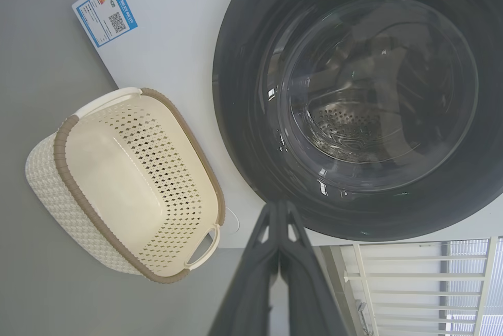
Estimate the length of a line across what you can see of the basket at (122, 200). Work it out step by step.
Real span ~ 23.3 cm
Opposite edges: (74, 239), (196, 142)
Span in pixels = sqrt((196 - 74)**2 + (239 - 142)**2) = 156 px
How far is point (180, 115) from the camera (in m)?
0.448
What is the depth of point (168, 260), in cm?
42.0
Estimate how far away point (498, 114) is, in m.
0.322
